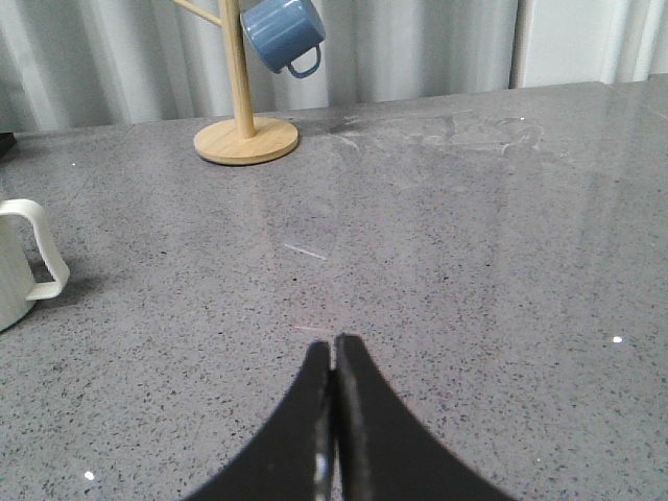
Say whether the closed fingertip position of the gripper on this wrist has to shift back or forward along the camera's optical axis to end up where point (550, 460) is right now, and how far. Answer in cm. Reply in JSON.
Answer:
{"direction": "forward", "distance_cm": 13.7}

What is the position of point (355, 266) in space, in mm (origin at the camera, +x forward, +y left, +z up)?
(401, -19, -22)

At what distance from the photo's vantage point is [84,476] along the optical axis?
263mm

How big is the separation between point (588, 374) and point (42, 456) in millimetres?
304

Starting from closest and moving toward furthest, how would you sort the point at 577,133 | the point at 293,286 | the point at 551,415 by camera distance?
the point at 551,415
the point at 293,286
the point at 577,133

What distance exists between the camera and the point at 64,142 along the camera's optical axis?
2.235 feet

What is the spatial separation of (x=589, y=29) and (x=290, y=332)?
2.096 feet

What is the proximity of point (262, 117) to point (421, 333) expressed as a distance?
17.09 inches

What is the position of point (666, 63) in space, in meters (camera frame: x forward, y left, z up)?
(0.754, -0.489, 0.256)

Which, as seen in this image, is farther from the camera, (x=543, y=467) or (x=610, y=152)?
(x=610, y=152)

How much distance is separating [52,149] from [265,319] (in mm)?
468

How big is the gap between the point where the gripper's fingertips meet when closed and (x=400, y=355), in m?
0.210

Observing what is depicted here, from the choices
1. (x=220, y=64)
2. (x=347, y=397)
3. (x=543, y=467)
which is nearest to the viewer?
(x=347, y=397)

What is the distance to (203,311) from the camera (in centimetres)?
36.7

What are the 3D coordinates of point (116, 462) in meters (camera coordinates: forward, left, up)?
(0.268, 0.111, -0.116)

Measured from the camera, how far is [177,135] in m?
0.680

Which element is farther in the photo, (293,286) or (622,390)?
(293,286)

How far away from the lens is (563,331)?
328mm

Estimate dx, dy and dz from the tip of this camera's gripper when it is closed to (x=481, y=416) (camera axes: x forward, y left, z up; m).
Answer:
(0.161, -0.078, -0.064)

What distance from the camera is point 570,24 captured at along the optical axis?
710 millimetres

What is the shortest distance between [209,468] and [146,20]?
1.994 feet

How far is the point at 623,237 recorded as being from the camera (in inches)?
16.19

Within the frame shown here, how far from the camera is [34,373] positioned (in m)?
0.327

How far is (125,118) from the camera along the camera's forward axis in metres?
0.758

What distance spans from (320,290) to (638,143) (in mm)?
410

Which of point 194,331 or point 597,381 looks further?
point 194,331

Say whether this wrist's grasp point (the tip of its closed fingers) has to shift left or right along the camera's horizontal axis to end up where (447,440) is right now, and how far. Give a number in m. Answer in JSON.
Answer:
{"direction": "right", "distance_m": 0.057}
